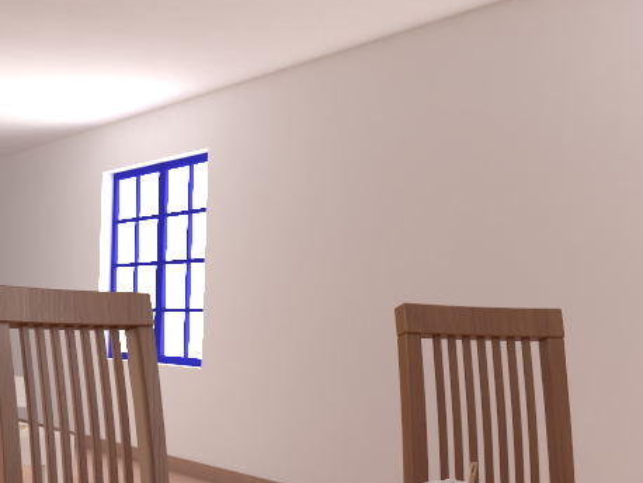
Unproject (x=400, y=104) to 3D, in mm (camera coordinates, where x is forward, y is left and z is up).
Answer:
(6409, -390, 683)

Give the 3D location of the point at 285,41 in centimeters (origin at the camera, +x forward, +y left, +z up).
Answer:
(664, 19, 105)

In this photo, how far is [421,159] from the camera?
20.5 feet

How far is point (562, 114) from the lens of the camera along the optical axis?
215 inches

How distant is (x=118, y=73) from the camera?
753 centimetres

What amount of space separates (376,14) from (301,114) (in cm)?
123

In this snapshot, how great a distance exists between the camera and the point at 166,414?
331 inches

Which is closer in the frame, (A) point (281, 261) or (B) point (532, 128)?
(B) point (532, 128)

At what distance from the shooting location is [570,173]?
17.7 feet

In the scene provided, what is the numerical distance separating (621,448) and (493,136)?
5.10 feet

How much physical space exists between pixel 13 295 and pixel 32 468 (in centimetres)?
26

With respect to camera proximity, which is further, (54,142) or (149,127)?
(54,142)

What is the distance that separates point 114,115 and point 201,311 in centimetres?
175

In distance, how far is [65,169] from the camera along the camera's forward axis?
1020 cm

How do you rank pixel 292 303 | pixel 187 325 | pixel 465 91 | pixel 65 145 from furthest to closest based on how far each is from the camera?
1. pixel 65 145
2. pixel 187 325
3. pixel 292 303
4. pixel 465 91

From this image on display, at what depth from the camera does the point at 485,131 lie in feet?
19.2

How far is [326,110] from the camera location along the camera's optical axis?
22.9 ft

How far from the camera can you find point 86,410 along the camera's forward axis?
9.56 m

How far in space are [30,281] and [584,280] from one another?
259 inches

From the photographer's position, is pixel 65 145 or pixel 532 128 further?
pixel 65 145

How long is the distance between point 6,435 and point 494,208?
425cm

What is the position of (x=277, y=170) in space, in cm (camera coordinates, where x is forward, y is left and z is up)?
(737, 26, 41)

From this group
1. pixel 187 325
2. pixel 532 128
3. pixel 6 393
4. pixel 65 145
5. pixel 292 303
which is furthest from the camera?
pixel 65 145
